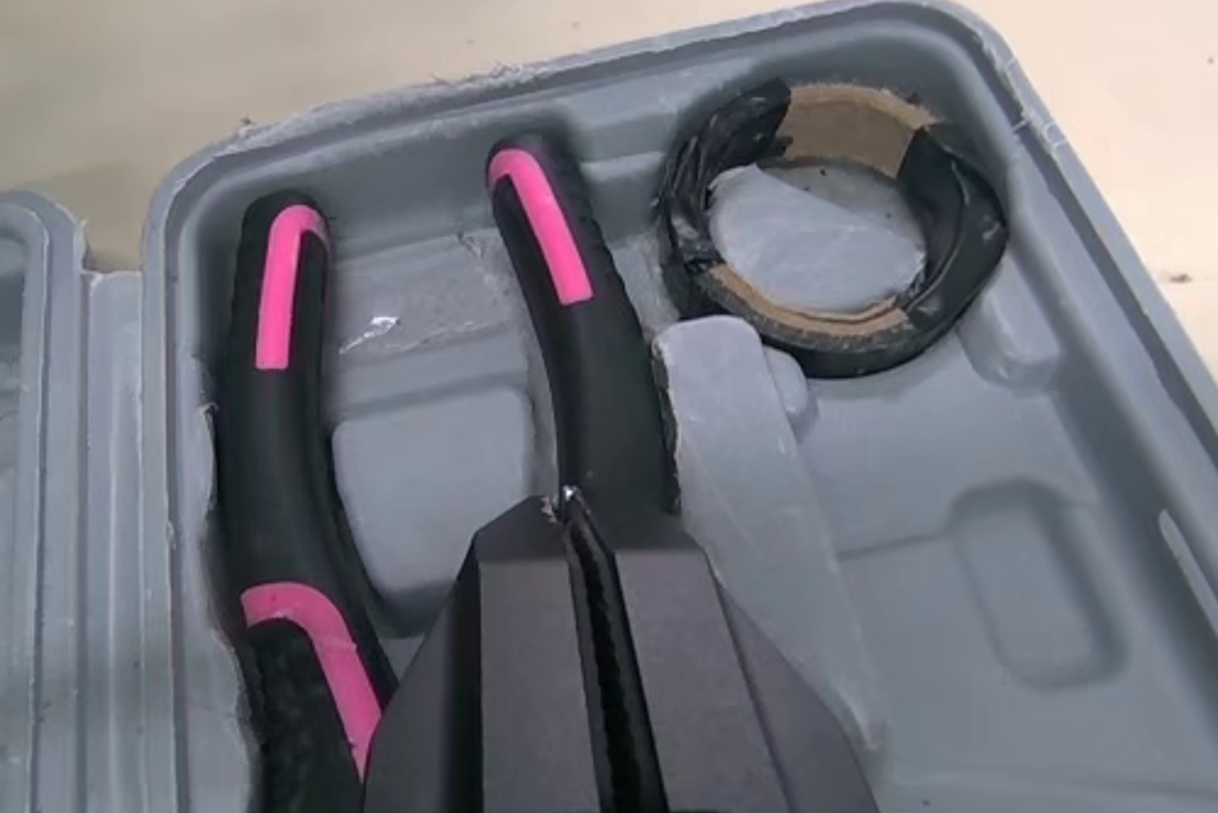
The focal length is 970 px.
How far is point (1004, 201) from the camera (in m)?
0.130
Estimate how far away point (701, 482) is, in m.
0.119
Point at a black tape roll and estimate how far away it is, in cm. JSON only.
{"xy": [818, 120], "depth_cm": 14.3}
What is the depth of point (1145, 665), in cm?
10.9
